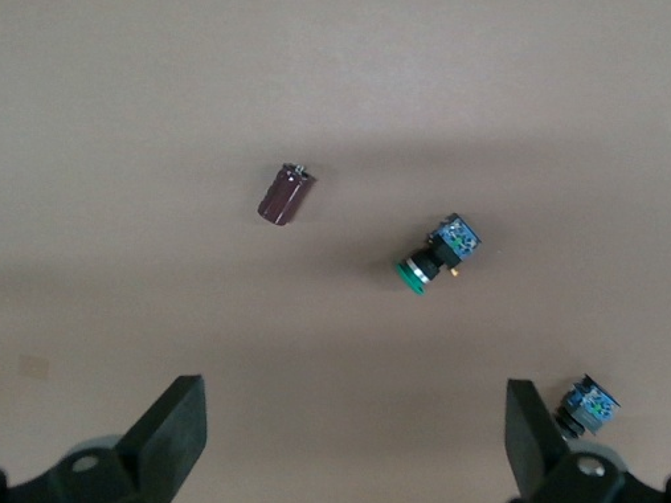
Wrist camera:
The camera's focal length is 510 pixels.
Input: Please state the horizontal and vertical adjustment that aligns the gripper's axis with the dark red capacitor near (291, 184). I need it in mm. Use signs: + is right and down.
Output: -78, -42
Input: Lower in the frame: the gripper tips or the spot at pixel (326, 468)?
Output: the spot at pixel (326, 468)
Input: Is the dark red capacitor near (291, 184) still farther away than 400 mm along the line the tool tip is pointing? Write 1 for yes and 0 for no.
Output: 0
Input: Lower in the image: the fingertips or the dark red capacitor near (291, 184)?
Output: the fingertips
